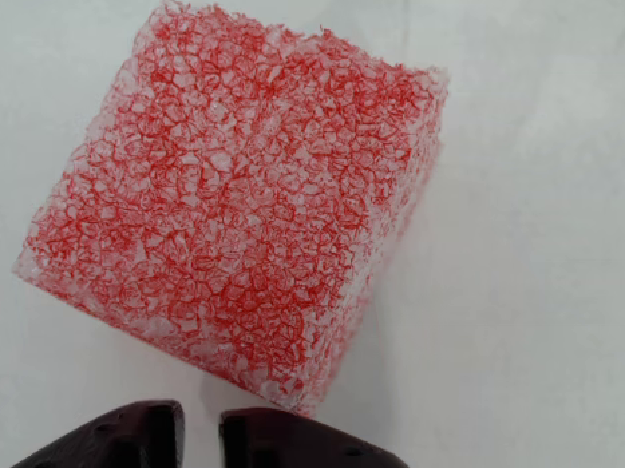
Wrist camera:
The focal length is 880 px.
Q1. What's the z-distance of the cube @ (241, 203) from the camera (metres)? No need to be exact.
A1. 0.13 metres or so.

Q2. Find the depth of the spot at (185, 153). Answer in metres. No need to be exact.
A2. The camera is 0.13 metres from the spot at (185, 153).

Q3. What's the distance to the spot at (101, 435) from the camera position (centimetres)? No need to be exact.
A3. Depth: 10 centimetres.

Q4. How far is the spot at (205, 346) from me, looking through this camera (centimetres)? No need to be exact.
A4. Maybe 12 centimetres.

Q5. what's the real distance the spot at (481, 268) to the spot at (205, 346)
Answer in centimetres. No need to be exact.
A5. roughly 6 centimetres

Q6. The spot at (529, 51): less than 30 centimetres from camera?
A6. yep

